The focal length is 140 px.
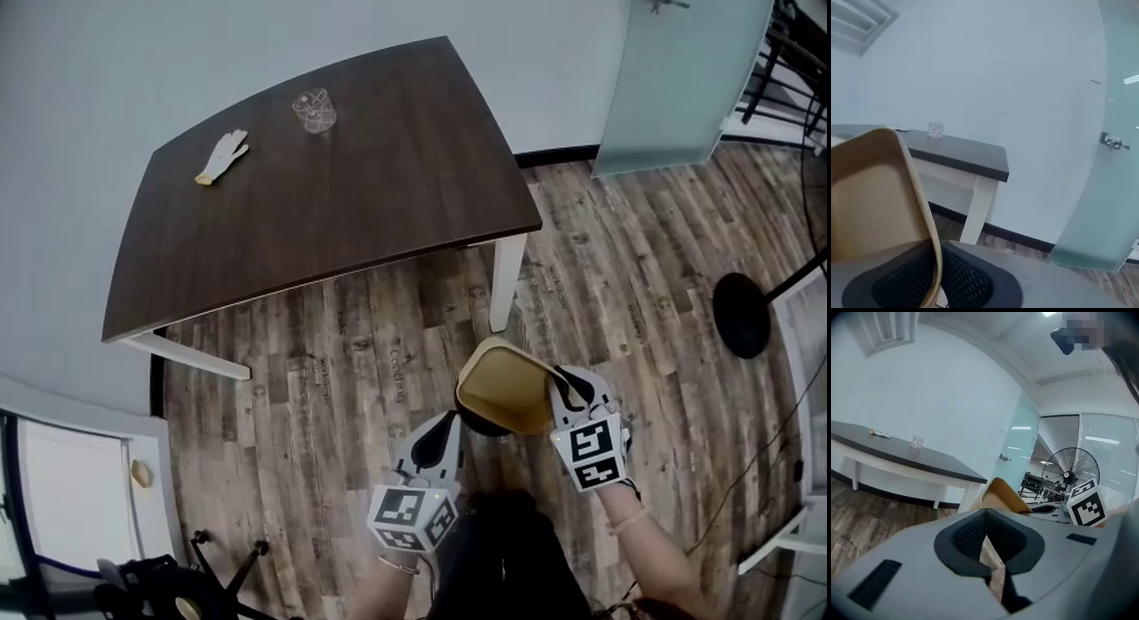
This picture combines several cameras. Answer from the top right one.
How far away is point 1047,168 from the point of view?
3.986ft

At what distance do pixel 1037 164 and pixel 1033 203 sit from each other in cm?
33.7

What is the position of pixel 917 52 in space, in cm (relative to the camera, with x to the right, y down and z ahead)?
(-60.7, -106.2, 122.1)

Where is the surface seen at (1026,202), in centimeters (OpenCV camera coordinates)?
(37.7, 41.0, 126.3)

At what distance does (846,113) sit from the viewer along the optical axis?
125.7cm

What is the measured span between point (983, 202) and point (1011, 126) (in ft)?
3.026

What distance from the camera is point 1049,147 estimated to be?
1196 millimetres

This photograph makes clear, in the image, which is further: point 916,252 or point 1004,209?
point 1004,209

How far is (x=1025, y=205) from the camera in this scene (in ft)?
4.154

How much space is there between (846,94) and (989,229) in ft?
7.580

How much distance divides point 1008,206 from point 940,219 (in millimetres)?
667

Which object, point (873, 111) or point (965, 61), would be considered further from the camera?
point (873, 111)

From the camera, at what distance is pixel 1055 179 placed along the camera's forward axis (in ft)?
3.980

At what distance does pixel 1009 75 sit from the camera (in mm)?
1170

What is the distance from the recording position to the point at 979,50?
3.822ft

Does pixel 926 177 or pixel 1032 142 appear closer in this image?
pixel 1032 142

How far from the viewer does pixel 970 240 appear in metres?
0.422

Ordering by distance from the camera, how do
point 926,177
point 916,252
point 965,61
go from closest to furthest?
point 916,252, point 965,61, point 926,177

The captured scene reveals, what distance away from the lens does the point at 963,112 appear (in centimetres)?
124.8

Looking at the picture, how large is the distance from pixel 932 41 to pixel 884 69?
64.8cm

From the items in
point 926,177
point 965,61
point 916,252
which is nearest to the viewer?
point 916,252

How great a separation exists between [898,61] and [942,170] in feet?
5.166

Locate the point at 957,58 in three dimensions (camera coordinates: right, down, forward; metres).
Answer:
(-0.196, -0.866, 1.193)
